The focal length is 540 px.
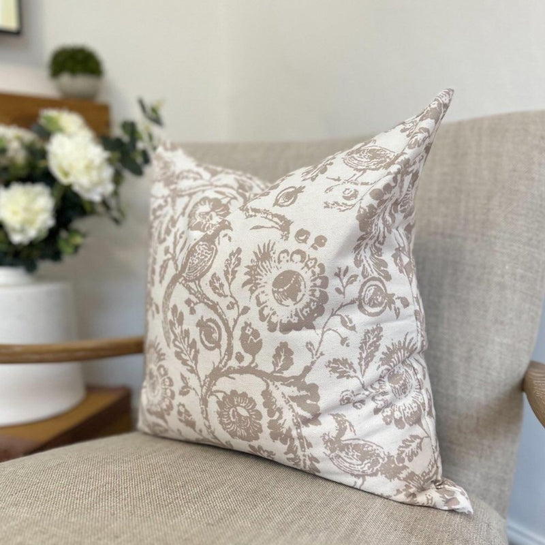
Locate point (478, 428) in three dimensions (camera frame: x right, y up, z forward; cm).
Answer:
(26, -19, 67)

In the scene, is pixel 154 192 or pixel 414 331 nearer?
pixel 414 331

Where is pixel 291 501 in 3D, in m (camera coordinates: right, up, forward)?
(0.02, -0.23, 0.54)

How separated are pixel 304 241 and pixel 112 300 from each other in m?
1.01

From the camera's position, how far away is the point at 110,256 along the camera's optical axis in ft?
4.67

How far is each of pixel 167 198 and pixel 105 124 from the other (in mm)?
684

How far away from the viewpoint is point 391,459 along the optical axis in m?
0.55

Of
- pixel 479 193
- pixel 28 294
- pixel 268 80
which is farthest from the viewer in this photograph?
pixel 268 80

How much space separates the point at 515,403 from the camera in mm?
667

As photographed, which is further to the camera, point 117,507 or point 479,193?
point 479,193

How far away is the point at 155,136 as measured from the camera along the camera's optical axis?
56.2 inches

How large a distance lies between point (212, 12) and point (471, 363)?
49.4 inches

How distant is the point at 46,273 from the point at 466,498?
1.11m

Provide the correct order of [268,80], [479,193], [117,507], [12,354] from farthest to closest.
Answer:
1. [268,80]
2. [12,354]
3. [479,193]
4. [117,507]

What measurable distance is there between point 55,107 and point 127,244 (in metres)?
0.38

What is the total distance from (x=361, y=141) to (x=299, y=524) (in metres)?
0.57

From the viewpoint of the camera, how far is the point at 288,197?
22.9 inches

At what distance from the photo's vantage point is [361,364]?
21.7 inches

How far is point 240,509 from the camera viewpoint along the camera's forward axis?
527 millimetres

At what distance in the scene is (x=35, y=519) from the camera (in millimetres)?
507

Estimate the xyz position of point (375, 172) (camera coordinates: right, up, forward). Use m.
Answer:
(0.10, 0.10, 0.55)

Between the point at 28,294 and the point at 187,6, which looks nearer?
the point at 28,294

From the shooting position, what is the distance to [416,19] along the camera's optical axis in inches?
39.6
